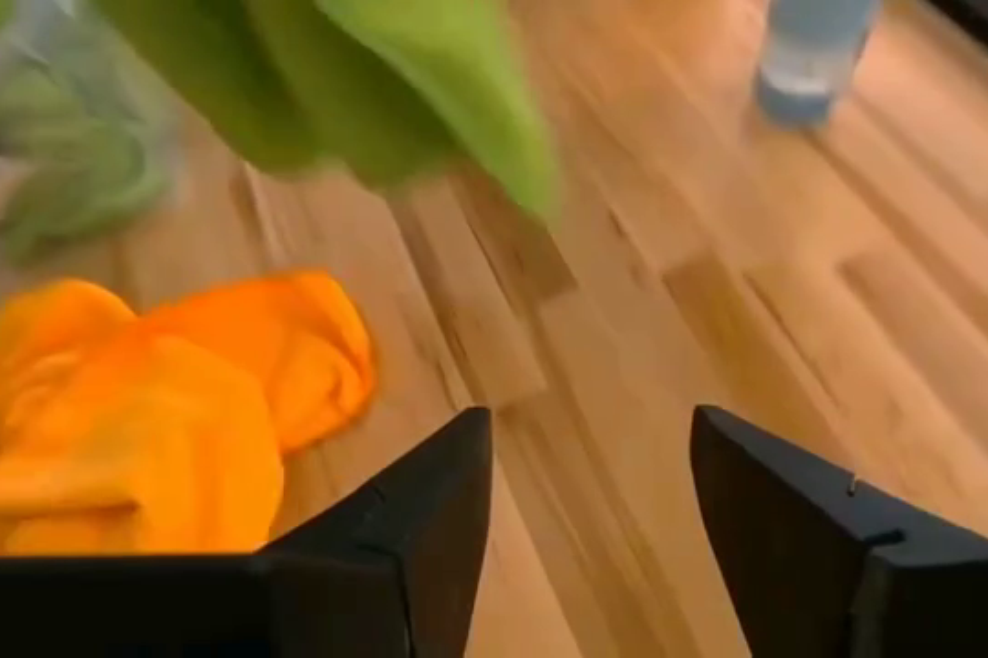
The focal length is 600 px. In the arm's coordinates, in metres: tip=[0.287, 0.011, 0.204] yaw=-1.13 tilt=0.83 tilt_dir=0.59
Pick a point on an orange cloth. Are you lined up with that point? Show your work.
Orange cloth: pixel (132, 417)
Where the gripper would land, going straight down: (636, 551)
Offset right in the image ≈ -0.263 m
Offset up in the image ≈ 0.066 m
Image right, in the arm's axes = (cos(yaw), sin(yaw)) = (cos(-1.13), sin(-1.13)) = (0.427, -0.904)
Image up, in the arm's axes = (-sin(yaw), cos(yaw)) = (0.904, 0.427)
Move = offset right · image right + offset up · image up = -0.263 · (0.427, -0.904) + 0.066 · (0.904, 0.427) = (-0.053, 0.266) m
Goal = tip + move = (0.287, 0.011) + (-0.053, 0.266) = (0.234, 0.277) m
Distance to move = √((-0.053)² + 0.266²) = 0.271 m
Lined up (within 0.02 m)? 0.271 ≥ 0.02, so no
